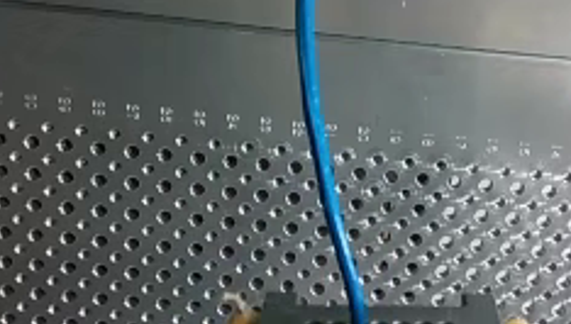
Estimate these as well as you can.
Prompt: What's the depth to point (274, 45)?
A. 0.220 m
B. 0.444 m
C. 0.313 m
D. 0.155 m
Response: B. 0.444 m

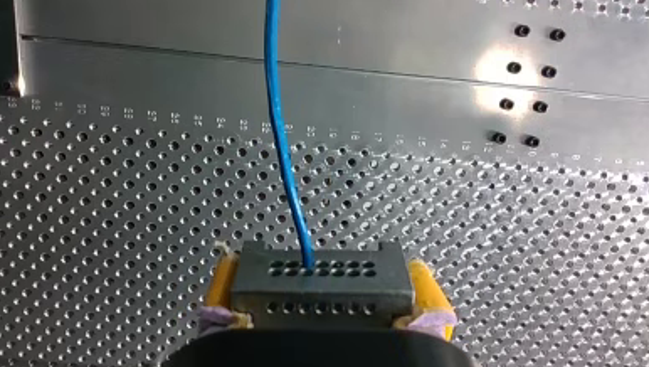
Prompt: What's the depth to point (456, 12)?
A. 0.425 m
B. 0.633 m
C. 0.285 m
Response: A. 0.425 m

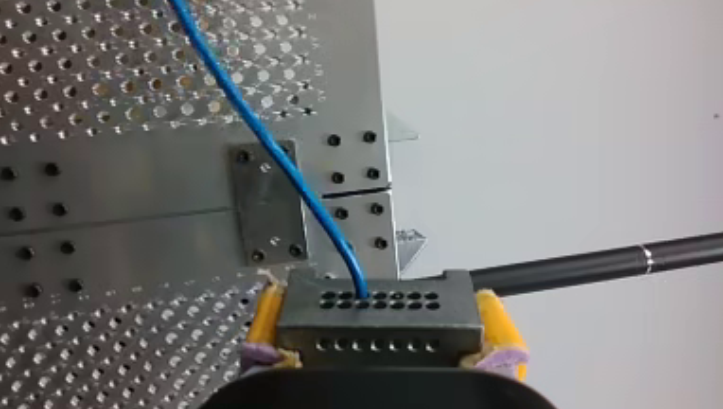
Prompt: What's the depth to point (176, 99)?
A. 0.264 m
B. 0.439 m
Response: B. 0.439 m

